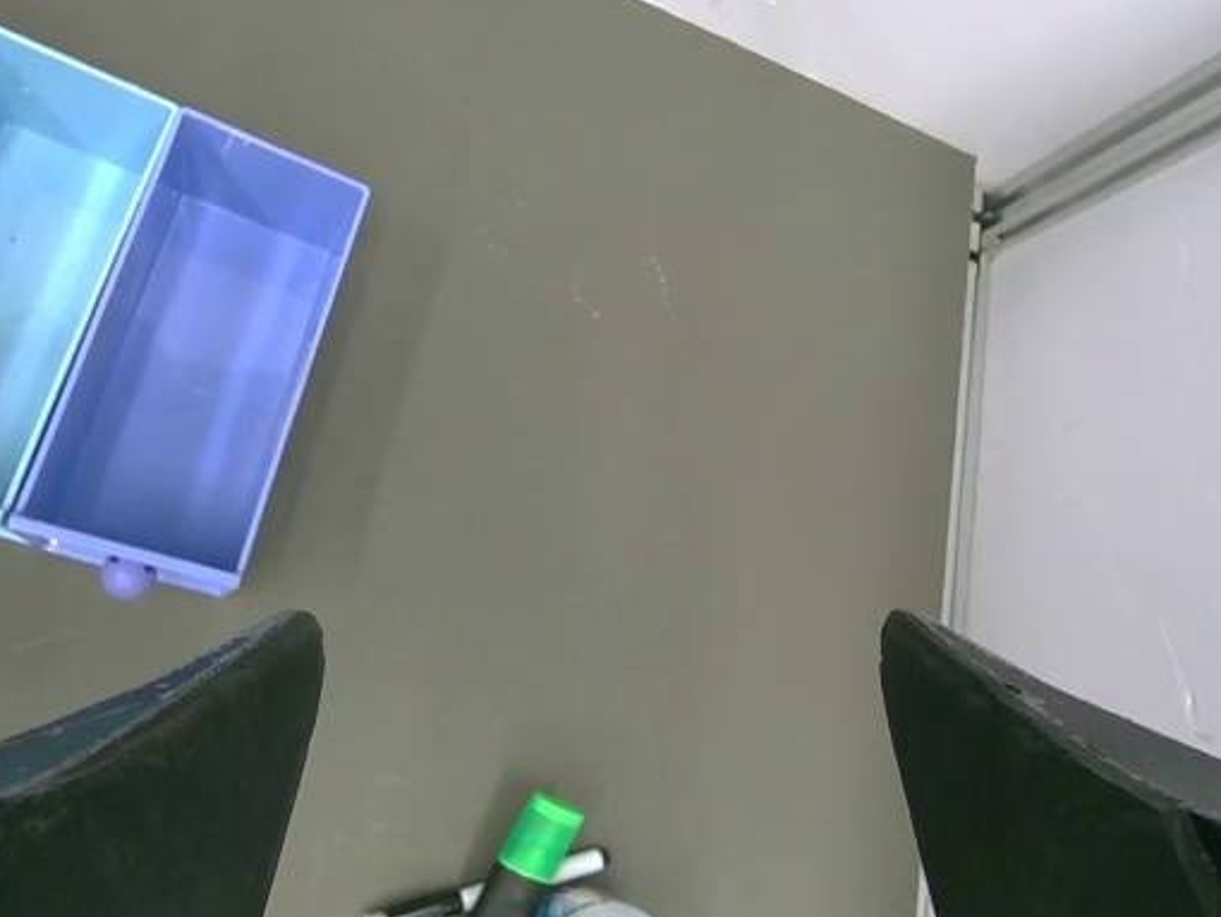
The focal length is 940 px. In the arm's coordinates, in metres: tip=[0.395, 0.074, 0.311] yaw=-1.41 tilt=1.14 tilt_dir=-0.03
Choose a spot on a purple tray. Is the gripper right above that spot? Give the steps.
Purple tray: at (152, 475)
Going straight down, the gripper lands at: (344, 683)
Offset right in the image ≈ -0.086 m
Offset up in the image ≈ 0.083 m
Image right, in the arm's axes = (cos(yaw), sin(yaw)) = (cos(-1.41), sin(-1.41)) = (0.160, -0.987)
Image up, in the arm's axes = (-sin(yaw), cos(yaw)) = (0.987, 0.160)
Move = offset right × image right + offset up × image up = -0.086 × (0.160, -0.987) + 0.083 × (0.987, 0.160) = (0.068, 0.098) m
Goal = tip + move = (0.395, 0.074) + (0.068, 0.098) = (0.463, 0.172) m
Length of the move = √(0.068² + 0.098²) = 0.119 m
Lined up (within 0.02 m)? 0.119 ≥ 0.02, so no
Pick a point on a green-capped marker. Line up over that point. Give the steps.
Green-capped marker: at (518, 882)
Going straight down, the gripper lands at: (344, 683)
Offset right in the image ≈ 0.073 m
Offset up in the image ≈ -0.083 m
Image right, in the arm's axes = (cos(yaw), sin(yaw)) = (cos(-1.41), sin(-1.41)) = (0.160, -0.987)
Image up, in the arm's axes = (-sin(yaw), cos(yaw)) = (0.987, 0.160)
Move = offset right × image right + offset up × image up = 0.073 × (0.160, -0.987) + (-0.083) × (0.987, 0.160) = (-0.070, -0.085) m
Goal = tip + move = (0.395, 0.074) + (-0.070, -0.085) = (0.325, -0.011) m
Length of the move = √((-0.070)² + (-0.085)²) = 0.110 m
Lined up already (within 0.02 m)? 0.110 ≥ 0.02, so no
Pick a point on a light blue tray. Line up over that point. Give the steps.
Light blue tray: at (8, 187)
Going straight down, the gripper lands at: (344, 683)
Offset right in the image ≈ -0.151 m
Offset up in the image ≈ 0.197 m
Image right, in the arm's axes = (cos(yaw), sin(yaw)) = (cos(-1.41), sin(-1.41)) = (0.160, -0.987)
Image up, in the arm's axes = (-sin(yaw), cos(yaw)) = (0.987, 0.160)
Move = offset right × image right + offset up × image up = -0.151 × (0.160, -0.987) + 0.197 × (0.987, 0.160) = (0.170, 0.181) m
Goal = tip + move = (0.395, 0.074) + (0.170, 0.181) = (0.565, 0.255) m
Length of the move = √(0.170² + 0.181²) = 0.248 m
Lined up already (within 0.02 m)? 0.248 ≥ 0.02, so no
